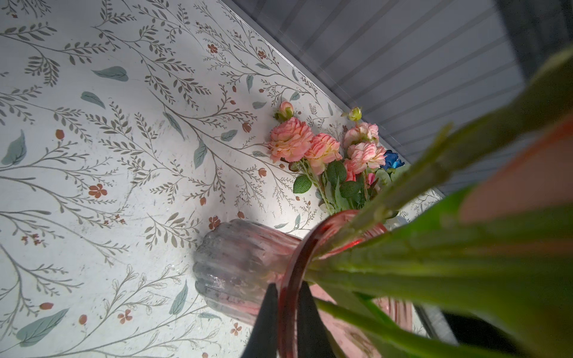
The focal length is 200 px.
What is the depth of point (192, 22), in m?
0.313
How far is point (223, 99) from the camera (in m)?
0.318
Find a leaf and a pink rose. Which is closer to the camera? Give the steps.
Leaf: at (88, 96), depth ≈ 22.6 cm
Pink rose: at (323, 153), depth ≈ 34.8 cm
Comparison: 22.6 < 34.8
Answer: leaf
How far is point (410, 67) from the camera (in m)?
0.410
